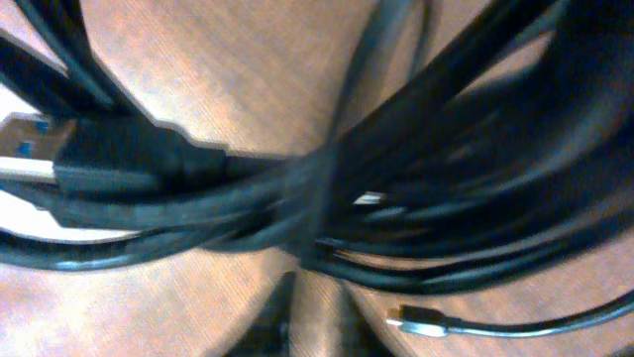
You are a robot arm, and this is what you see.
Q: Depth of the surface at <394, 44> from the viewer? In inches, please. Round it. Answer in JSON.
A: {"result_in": 8}
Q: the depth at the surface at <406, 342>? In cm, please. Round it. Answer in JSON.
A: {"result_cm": 17}
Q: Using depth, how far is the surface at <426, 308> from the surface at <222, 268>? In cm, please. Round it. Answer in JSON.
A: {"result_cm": 12}
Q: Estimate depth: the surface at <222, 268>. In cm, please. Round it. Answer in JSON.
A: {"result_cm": 19}
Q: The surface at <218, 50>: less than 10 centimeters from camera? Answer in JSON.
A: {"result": false}
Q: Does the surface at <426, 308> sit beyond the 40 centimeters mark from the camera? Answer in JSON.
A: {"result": false}
